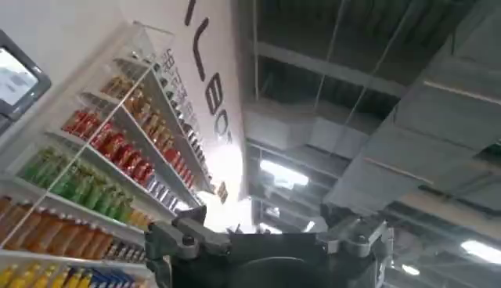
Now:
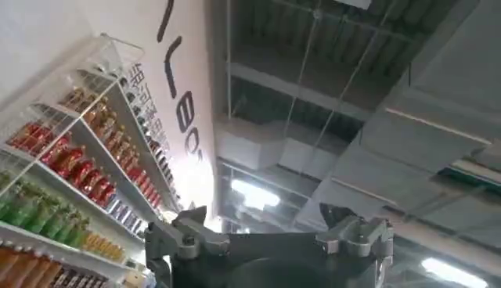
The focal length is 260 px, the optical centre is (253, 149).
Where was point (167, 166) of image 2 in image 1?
[199, 148]
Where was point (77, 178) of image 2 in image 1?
[121, 159]
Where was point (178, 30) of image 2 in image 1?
[204, 13]
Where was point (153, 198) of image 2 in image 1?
[188, 178]
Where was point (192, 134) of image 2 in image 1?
[222, 116]
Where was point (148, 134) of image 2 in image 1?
[180, 117]
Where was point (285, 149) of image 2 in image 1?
[314, 128]
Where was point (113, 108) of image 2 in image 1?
[148, 94]
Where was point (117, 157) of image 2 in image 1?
[154, 140]
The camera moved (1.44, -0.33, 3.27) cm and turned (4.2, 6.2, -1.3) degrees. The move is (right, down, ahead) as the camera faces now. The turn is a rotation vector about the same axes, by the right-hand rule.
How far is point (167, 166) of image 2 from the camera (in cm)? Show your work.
Same point in image 1: (199, 148)
Lens distortion: small
Without the rotation = (199, 148) rotated by (-4.2, -6.2, 1.3) degrees = (169, 166)
Parallax in x = 169 − 167 = 2 px, too small to triangulate
Depth by eye ≈ 319.2 cm
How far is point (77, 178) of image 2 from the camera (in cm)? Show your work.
Same point in image 1: (121, 159)
Lens distortion: small
Without the rotation = (121, 159) rotated by (-4.2, -6.2, 1.3) degrees = (82, 176)
Parallax in x = 82 − 77 = 5 px, too small to triangulate
Depth by eye ≈ 171.0 cm
